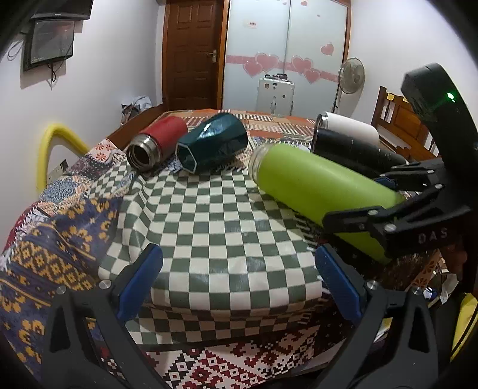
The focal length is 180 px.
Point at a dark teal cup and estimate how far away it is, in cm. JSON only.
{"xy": [213, 143], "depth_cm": 22.1}
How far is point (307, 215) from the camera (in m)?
0.172
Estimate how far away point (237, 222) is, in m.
0.177
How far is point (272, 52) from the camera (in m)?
1.632
